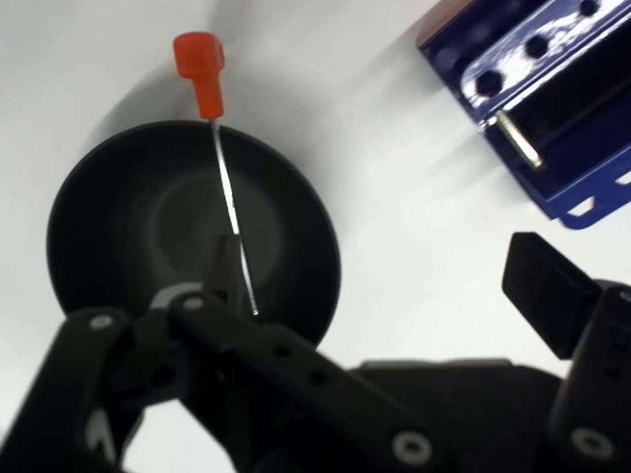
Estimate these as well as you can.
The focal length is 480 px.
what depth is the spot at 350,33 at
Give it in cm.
Roughly 26.2 centimetres.
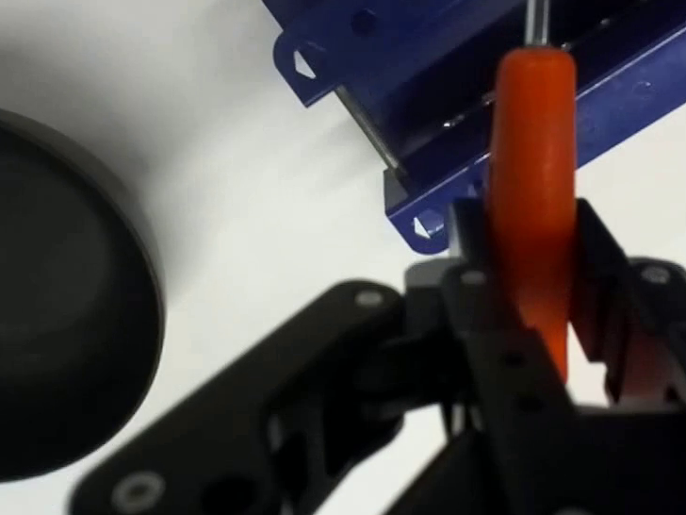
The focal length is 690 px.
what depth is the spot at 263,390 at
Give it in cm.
Roughly 9.9 centimetres.
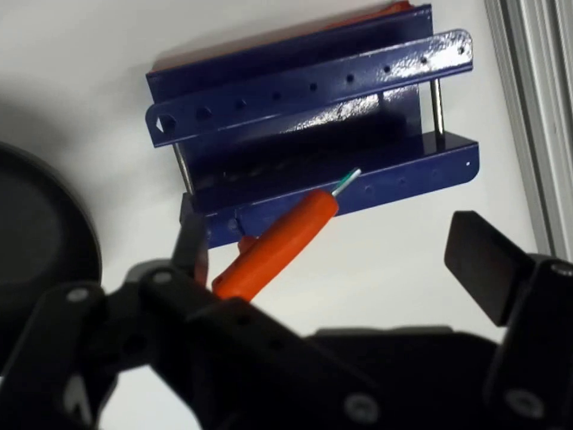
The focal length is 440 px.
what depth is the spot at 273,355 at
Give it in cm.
Roughly 7.7 centimetres.
